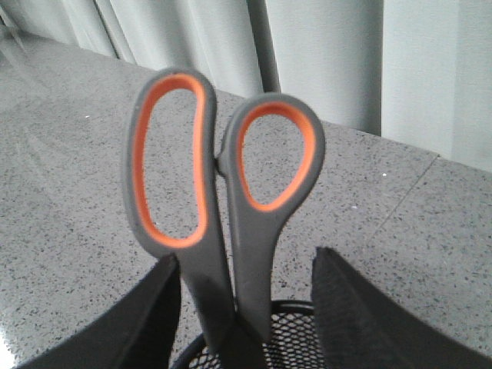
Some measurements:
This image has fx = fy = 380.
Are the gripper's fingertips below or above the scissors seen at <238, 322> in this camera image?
Above

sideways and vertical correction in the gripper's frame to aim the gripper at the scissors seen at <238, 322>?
Left: 0.004 metres, down: 0.023 metres

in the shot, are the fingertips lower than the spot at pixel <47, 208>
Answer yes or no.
Yes

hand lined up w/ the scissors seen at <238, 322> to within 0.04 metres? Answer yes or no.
Yes

